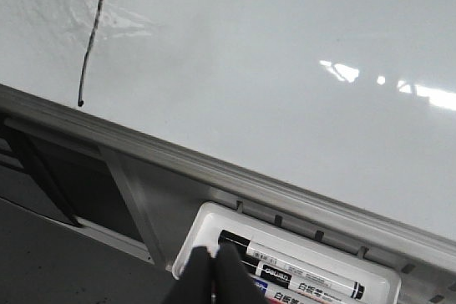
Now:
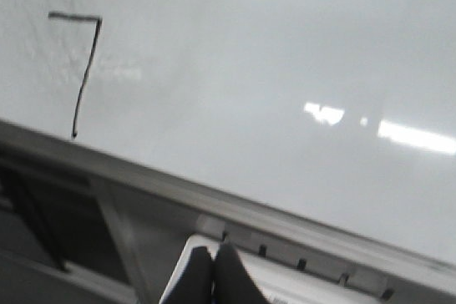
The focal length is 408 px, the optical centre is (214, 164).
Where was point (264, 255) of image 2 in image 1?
[279, 224]
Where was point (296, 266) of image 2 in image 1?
[313, 237]
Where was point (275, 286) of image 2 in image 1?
[289, 256]
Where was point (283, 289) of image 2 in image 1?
[298, 259]
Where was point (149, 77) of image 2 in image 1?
[160, 42]
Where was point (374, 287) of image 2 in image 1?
[394, 261]
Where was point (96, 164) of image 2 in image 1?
[105, 136]
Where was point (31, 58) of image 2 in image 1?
[30, 18]
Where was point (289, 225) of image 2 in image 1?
[310, 206]
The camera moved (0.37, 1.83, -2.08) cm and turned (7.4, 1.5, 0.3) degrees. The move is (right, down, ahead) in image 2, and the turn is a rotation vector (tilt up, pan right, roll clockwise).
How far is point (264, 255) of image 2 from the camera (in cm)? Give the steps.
Same point in image 1: (279, 224)
Lens distortion: small
With the camera's turn undone = (279, 224) rotated by (-7.4, -1.5, -0.3) degrees = (270, 279)
Parallax in y = 279 − 255 = 24 px
Pixels from centre = 279 − 164 = 115 px
Depth = (focal length × move down − pixels from centre × move ahead) ÷ parallax = (408 × 1.83 − 115 × (-2.08)) ÷ 24 = (746.64 − (-239.2)) ÷ 24 = 985.84 ÷ 24 = 41.1 cm
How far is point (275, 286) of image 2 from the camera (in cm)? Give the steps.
Same point in image 1: (289, 256)
Lens distortion: small
With the camera's turn undone = (289, 256) rotated by (-7.4, -1.5, -0.3) degrees = (281, 312)
Parallax in y = 312 − 286 = 26 px
Pixels from centre = 312 − 164 = 148 px
Depth = (focal length × move down − pixels from centre × move ahead) ÷ parallax = (408 × 1.83 − 148 × (-2.08)) ÷ 26 = (746.64 − (-307.84)) ÷ 26 = 1054.48 ÷ 26 = 40.6 cm
